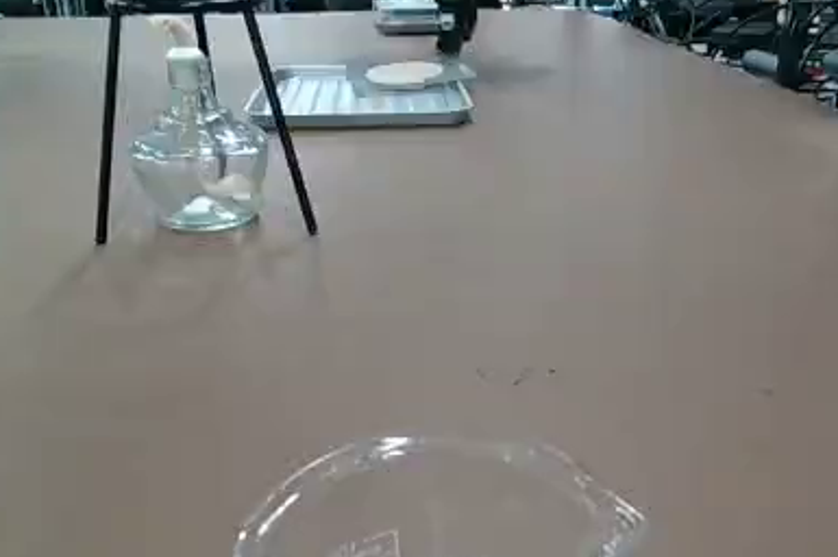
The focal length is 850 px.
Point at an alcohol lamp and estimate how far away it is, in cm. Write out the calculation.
Location: (199, 151)
Opposite edges: (199, 48), (199, 231)
Size in the image = 231 - 48 = 183 px
Actual size ≈ 10.1 cm
Distance from the camera = focal length · actual size / size in the image = 850 · 10.1 / 183 = 46.9 cm
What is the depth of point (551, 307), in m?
0.388
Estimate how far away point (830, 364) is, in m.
0.340
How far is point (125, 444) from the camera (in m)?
0.283
